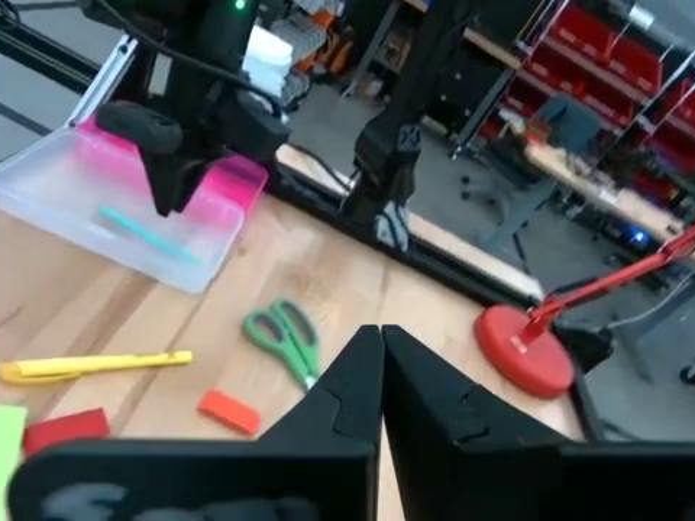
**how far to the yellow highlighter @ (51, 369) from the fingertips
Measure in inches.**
roughly 12.3 inches

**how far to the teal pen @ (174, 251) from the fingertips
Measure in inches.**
roughly 16.3 inches

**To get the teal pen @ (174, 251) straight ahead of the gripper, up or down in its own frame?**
down

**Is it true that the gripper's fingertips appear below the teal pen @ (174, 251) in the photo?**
yes

